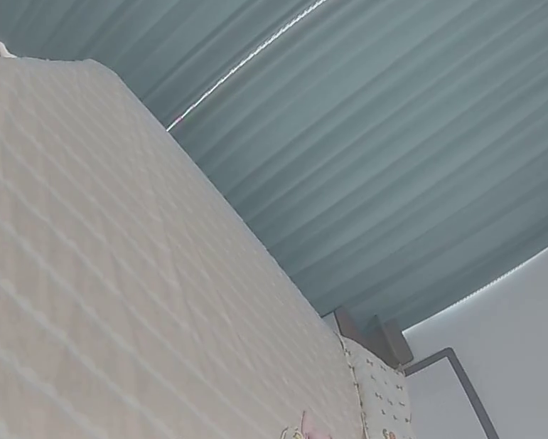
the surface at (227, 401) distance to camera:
62.7 cm.
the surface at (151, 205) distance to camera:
85.1 cm.
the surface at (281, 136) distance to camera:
173.0 cm.
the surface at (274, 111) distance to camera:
168.6 cm.
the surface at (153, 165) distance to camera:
102.9 cm.
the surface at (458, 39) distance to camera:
159.3 cm.
